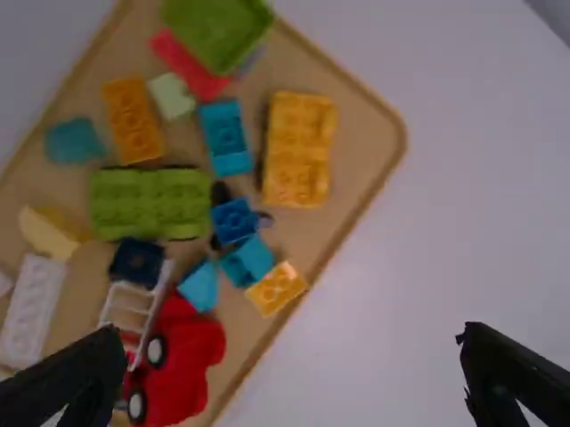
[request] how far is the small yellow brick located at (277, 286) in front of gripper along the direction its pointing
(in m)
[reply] 0.174
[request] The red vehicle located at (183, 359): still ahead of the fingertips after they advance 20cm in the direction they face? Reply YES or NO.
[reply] NO
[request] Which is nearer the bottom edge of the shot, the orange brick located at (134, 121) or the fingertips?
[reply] the fingertips
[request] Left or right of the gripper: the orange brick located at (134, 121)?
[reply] left
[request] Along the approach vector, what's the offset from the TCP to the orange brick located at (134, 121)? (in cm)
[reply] 21.1
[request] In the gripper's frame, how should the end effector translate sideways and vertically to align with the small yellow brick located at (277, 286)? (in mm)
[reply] left: 14; down: 115
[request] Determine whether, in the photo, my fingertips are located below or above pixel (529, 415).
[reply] above
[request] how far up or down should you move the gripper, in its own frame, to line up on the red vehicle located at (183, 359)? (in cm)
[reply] down: 14.9
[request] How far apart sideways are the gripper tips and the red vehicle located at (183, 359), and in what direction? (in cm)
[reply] left: 8.7
